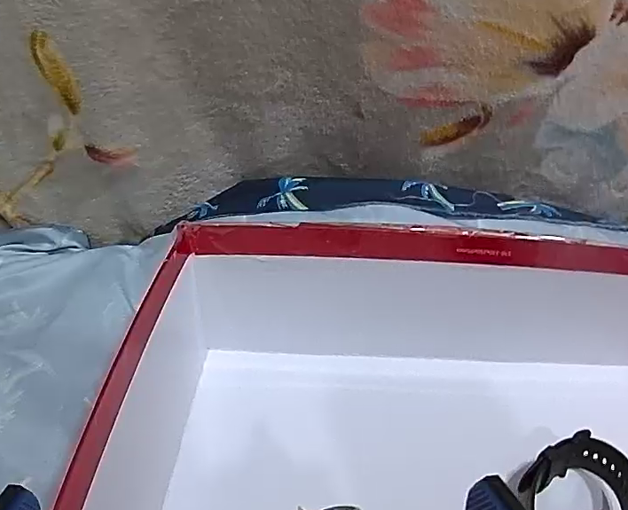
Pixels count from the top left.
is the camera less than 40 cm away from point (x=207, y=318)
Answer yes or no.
yes
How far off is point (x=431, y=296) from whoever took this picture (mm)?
Roughly 301 mm from the viewpoint.
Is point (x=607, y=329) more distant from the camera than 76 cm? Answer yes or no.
no
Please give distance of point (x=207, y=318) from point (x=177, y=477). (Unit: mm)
About 98 mm apart.
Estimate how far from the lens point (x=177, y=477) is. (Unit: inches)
Around 10.0 in.
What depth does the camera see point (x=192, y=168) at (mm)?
It's 414 mm away.
